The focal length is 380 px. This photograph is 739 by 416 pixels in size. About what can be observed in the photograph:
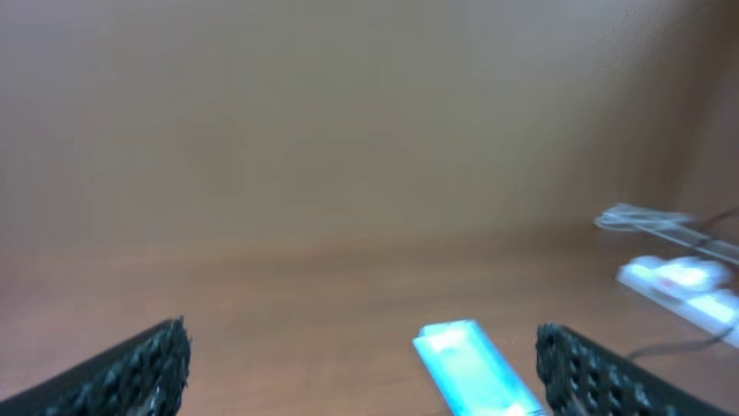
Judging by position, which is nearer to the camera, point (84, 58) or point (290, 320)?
point (290, 320)

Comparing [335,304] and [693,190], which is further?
[693,190]

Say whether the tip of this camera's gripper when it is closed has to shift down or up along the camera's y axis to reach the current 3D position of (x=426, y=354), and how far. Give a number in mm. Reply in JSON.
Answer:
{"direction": "down", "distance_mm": 121}

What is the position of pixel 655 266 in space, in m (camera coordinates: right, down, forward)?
(0.453, 0.091, 0.588)

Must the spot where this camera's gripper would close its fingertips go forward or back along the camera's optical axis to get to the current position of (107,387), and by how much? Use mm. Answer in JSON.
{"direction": "back", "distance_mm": 28}

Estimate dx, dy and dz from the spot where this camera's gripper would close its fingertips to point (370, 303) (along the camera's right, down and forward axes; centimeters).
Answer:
(0.1, 8.7, 38.3)

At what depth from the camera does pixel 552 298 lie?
52.1cm

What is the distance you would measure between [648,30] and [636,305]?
0.539 metres

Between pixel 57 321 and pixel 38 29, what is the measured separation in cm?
35.1

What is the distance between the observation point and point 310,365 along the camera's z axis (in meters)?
0.372

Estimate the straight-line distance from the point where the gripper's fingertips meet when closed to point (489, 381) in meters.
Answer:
0.316

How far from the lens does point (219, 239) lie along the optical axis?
60.9 centimetres

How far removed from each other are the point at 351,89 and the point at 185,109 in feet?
0.807

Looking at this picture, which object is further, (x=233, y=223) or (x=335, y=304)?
(x=233, y=223)

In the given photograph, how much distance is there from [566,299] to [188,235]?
579 mm

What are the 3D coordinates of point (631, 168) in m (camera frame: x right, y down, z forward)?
(0.592, -0.093, 0.842)

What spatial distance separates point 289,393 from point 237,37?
0.456m

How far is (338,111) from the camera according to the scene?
598mm

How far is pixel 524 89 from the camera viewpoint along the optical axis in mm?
682

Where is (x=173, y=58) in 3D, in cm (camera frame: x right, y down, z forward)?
(-26.7, -20.4, 50.4)

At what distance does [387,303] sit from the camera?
0.481 meters

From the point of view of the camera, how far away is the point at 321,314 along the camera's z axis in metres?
0.448

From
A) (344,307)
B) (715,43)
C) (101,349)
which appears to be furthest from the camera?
(715,43)

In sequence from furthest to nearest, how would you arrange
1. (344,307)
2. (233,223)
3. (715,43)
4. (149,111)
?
(715,43), (233,223), (149,111), (344,307)

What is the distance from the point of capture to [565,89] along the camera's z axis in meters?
0.706

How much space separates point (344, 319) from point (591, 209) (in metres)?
0.688

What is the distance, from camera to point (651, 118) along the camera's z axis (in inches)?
31.55
